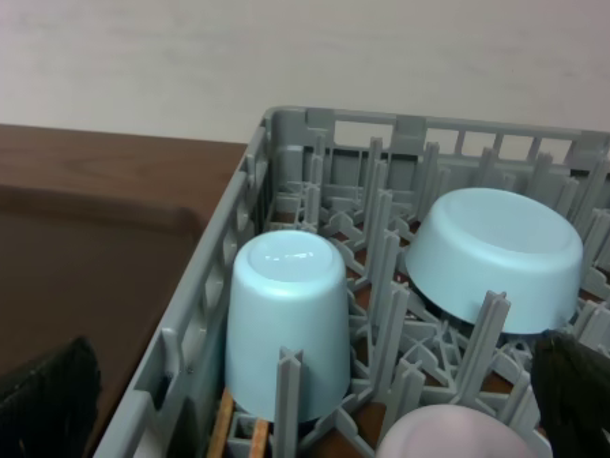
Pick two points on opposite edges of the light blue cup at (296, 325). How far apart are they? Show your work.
Actual size: about 6.3 cm
Endpoints: (228, 325), (347, 325)
Size in the image = 347 - 228 = 119 px
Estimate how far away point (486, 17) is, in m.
0.520
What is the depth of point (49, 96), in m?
0.619
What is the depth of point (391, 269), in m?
0.288
